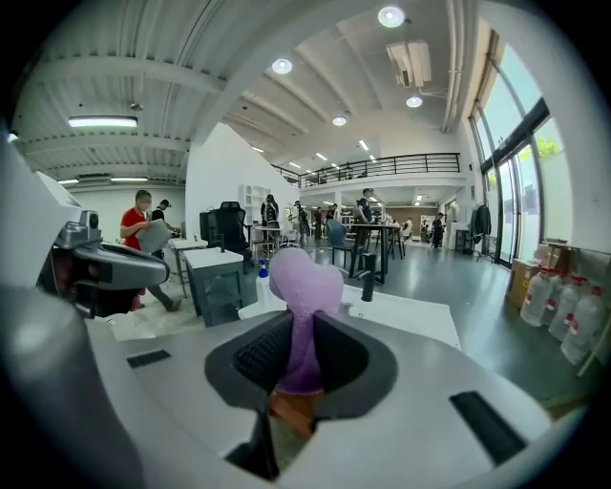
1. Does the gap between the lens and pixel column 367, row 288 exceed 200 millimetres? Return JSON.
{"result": true}
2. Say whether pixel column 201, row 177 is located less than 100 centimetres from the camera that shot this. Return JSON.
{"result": false}
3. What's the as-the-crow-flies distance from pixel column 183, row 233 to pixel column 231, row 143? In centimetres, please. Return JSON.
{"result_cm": 268.4}
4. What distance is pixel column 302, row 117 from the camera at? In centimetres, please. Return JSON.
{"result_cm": 577.7}
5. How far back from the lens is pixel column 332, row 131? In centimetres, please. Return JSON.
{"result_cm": 608.4}
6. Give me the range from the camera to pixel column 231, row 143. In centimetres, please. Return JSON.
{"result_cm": 325.5}
